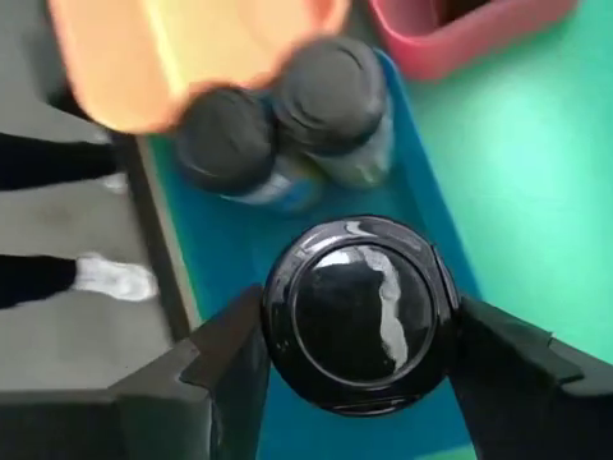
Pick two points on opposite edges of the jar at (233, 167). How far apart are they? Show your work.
True size ≈ 3.7 cm
Edges: (206, 190), (273, 135)
Apparent size = √((273 − 206)² + (190 − 135)²) = 87 px
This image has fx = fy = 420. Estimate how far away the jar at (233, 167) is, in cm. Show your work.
Depth = focal length × true size ÷ apparent size = 420 × 3.7 ÷ 87 = 17.9 cm
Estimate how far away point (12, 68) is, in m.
1.297
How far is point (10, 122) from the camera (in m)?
1.278
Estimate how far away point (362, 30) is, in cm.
26.4
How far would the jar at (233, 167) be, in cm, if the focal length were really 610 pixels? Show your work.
Depth = focal length × true size ÷ apparent size = 610 × 3.7 ÷ 87 = 25.9 cm
